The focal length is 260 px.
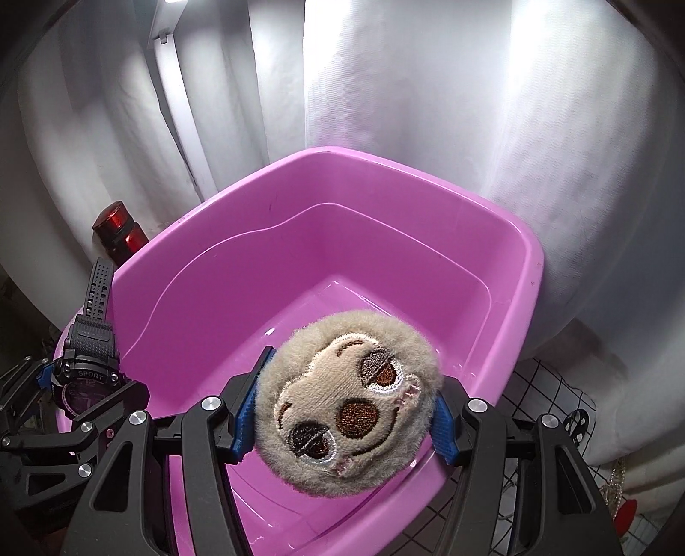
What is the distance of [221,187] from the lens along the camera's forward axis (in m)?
0.392

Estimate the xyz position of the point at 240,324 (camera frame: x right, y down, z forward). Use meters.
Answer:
(-0.122, 0.038, 0.294)

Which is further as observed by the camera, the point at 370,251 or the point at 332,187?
the point at 370,251

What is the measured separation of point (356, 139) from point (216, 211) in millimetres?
152

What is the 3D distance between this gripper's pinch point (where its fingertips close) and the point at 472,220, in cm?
14.8

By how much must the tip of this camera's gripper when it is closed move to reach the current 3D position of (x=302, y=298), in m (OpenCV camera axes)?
(-0.056, -0.027, 0.224)

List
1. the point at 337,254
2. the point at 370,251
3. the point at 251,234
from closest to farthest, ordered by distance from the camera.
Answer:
the point at 251,234 → the point at 370,251 → the point at 337,254

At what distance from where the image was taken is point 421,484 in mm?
75

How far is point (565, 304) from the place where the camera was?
163 mm

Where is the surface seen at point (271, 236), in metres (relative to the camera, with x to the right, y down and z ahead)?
(-0.076, -0.059, 0.269)

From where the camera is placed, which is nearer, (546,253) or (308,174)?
(546,253)

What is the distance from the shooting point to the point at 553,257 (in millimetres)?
146

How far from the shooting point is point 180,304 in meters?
0.220

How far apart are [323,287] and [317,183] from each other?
0.149 m

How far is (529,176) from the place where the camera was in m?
0.136

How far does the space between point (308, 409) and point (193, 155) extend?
15.59 inches

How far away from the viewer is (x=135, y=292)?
17.6cm

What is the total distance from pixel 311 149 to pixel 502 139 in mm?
186

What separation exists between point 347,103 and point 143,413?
26.4 cm

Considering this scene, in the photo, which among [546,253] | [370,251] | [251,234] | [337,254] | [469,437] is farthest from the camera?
[337,254]

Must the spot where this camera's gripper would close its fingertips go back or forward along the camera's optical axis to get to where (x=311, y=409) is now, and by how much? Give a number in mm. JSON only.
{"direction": "back", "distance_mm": 54}

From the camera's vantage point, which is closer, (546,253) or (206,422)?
(206,422)

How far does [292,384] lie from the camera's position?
8.0 centimetres

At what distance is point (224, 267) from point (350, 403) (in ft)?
0.701

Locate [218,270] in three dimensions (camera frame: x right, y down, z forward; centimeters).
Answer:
(-12.3, -2.2, 23.8)

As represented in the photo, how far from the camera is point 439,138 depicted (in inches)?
9.25

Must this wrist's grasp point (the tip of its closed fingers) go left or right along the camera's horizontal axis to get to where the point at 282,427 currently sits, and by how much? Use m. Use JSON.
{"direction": "left", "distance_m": 0.020}
